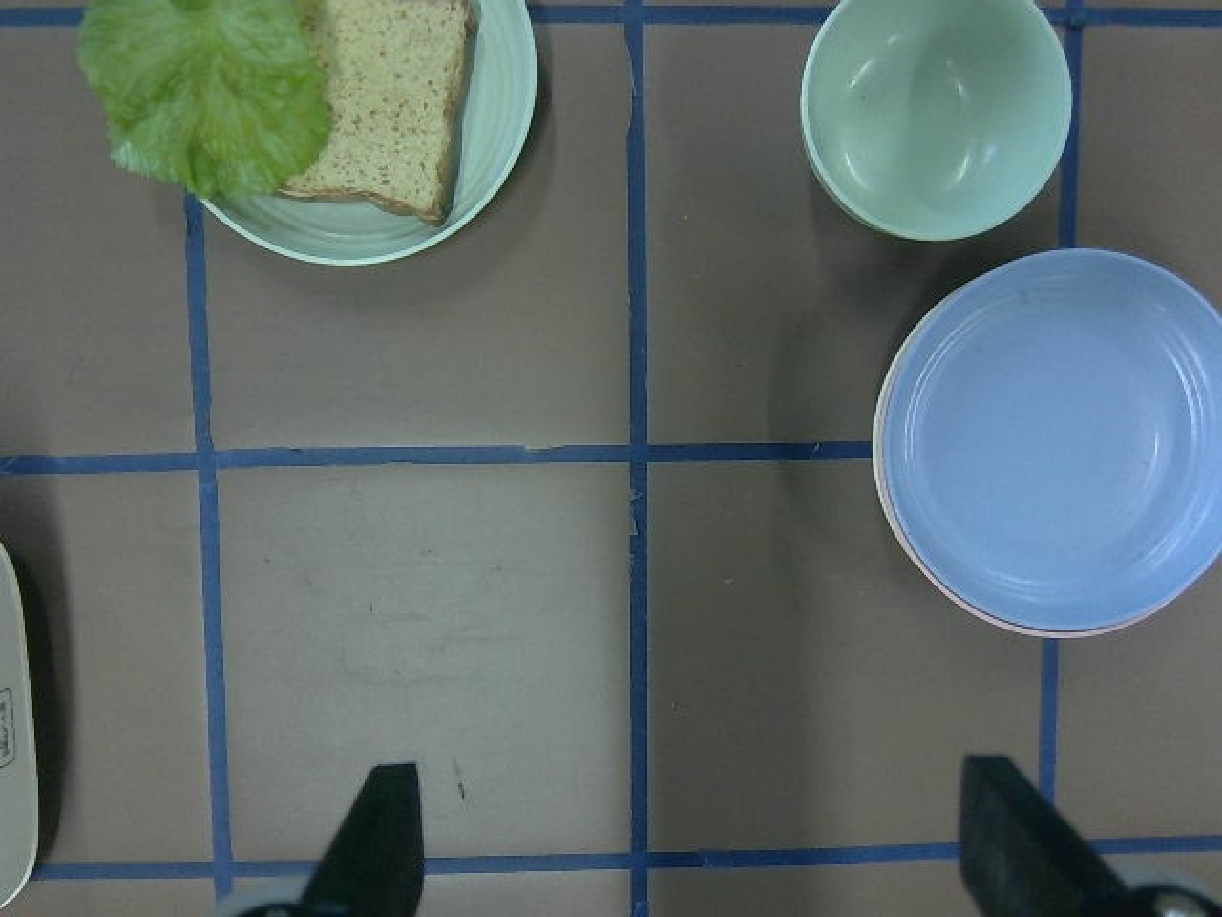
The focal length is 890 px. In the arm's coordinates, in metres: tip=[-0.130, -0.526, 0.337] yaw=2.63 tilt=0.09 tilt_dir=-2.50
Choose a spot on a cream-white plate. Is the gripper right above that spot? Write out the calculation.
Cream-white plate: at (308, 230)
Where the gripper would land: (621, 543)
Gap right in the picture ≈ -0.166 m
Gap up in the picture ≈ 0.176 m
Picture right, in the arm's axes = (cos(yaw), sin(yaw)) = (cos(2.63), sin(2.63)) = (-0.872, 0.490)
Picture up, in the arm's axes = (-sin(yaw), cos(yaw)) = (-0.490, -0.872)
Move = gap right × picture right + gap up × picture up = -0.166 × (-0.872, 0.490) + 0.176 × (-0.490, -0.872) = (0.059, -0.235) m
Target = tip + move = (-0.130, -0.526) + (0.059, -0.235) = (-0.071, -0.761) m
Length of the move = √(0.059² + (-0.235)²) = 0.242 m
Lined up (within 0.02 m)? 0.242 ≥ 0.02, so no
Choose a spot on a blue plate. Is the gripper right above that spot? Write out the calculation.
Blue plate: at (1051, 415)
Where the gripper would land: (621, 543)
Gap right in the picture ≈ 0.246 m
Gap up in the picture ≈ 0.069 m
Picture right, in the arm's axes = (cos(yaw), sin(yaw)) = (cos(2.63), sin(2.63)) = (-0.872, 0.490)
Picture up, in the arm's axes = (-sin(yaw), cos(yaw)) = (-0.490, -0.872)
Move = gap right × picture right + gap up × picture up = 0.246 × (-0.872, 0.490) + 0.069 × (-0.490, -0.872) = (-0.248, 0.060) m
Target = tip + move = (-0.130, -0.526) + (-0.248, 0.060) = (-0.378, -0.466) m
Length of the move = √((-0.248)² + 0.060²) = 0.255 m
Lined up (within 0.02 m)? 0.255 ≥ 0.02, so no
